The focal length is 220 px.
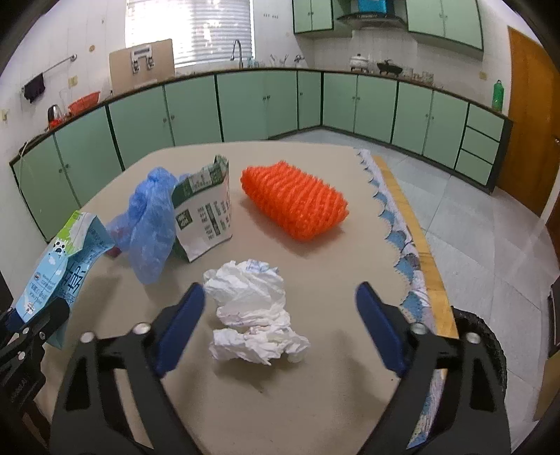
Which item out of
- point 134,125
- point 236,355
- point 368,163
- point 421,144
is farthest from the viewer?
point 421,144

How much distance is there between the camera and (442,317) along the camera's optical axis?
5.24 inches

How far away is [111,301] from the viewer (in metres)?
0.142

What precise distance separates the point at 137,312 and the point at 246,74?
6.313 ft

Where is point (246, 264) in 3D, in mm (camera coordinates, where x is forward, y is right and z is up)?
(137, -22, -22)

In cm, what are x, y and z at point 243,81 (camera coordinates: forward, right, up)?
(147.8, -32.4, 125.5)

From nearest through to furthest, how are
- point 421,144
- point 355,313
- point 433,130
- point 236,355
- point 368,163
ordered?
1. point 236,355
2. point 355,313
3. point 368,163
4. point 433,130
5. point 421,144

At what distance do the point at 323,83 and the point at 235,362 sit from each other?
2.678 m

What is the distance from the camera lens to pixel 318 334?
12.8 cm

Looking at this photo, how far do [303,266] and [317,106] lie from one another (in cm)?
254.2

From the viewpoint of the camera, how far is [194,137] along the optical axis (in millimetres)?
1483

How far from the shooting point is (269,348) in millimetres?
95

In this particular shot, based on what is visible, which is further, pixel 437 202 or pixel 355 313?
pixel 437 202

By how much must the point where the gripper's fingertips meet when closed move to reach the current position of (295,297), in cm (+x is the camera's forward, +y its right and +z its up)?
(2.2, 1.0, -1.4)

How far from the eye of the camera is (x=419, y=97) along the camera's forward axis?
1372mm

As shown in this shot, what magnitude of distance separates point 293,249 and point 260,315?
86 mm

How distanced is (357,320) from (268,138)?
2110mm

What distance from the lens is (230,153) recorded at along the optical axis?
15.11 inches

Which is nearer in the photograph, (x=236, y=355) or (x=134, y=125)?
(x=236, y=355)

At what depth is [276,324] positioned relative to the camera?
107 millimetres

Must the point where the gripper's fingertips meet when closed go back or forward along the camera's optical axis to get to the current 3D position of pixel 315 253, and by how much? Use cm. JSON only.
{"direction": "forward", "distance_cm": 5.6}

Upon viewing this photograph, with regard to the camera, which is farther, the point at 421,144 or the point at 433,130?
the point at 421,144

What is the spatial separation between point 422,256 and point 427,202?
4.089ft

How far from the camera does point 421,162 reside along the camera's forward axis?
1655 millimetres

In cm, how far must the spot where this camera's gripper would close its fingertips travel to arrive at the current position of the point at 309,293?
3.3

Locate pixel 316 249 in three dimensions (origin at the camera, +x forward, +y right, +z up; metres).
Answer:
(0.188, 0.031, -0.018)

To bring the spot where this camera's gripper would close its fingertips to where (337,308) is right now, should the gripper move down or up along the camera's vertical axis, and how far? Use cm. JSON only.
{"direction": "down", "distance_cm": 2.0}
